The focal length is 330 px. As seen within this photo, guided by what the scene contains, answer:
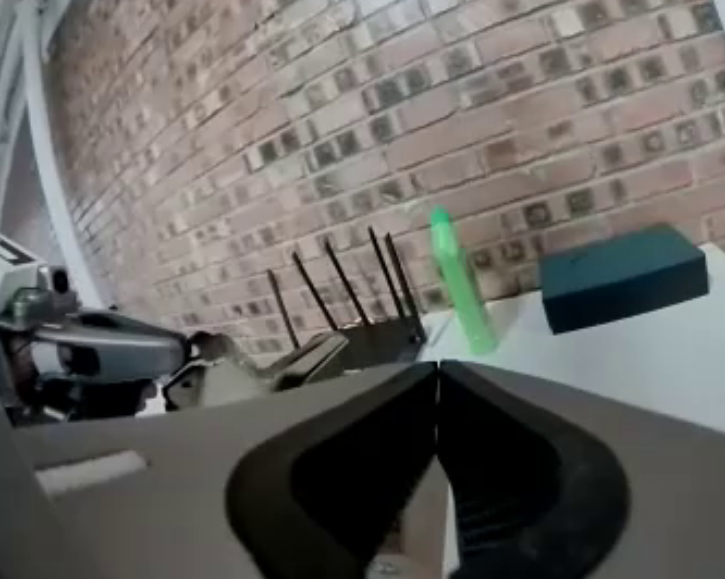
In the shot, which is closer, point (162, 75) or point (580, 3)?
point (580, 3)

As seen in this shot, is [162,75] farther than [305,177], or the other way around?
[162,75]

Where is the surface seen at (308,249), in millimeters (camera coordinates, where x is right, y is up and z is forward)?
(-128, 91, 787)

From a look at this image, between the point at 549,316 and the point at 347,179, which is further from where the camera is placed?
the point at 347,179

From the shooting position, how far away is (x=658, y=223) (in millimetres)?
412

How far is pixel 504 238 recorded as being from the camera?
560 millimetres

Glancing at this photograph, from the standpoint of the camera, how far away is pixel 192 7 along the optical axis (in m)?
0.65

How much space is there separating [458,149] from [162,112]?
87.2 cm

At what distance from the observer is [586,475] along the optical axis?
0.05 metres

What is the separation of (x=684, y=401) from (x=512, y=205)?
402 millimetres

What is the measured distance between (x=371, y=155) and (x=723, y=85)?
659mm

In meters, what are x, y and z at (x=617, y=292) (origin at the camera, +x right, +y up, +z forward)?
(0.340, -0.022, 0.369)

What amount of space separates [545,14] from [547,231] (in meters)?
0.38

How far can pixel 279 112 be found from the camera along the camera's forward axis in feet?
2.16

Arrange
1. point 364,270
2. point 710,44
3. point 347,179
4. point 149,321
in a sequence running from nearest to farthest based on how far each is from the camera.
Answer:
1. point 710,44
2. point 347,179
3. point 364,270
4. point 149,321

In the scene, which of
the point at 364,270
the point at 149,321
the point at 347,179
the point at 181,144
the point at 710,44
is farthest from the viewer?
the point at 149,321

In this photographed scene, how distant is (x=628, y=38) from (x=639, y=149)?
0.19 metres

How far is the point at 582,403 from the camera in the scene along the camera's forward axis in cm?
6.9

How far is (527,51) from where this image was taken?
0.39 m

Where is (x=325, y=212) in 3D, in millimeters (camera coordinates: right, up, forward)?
(-84, 165, 716)

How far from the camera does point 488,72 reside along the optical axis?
43.5 cm

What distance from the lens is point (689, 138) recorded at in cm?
32.4

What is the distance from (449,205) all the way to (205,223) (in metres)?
0.70
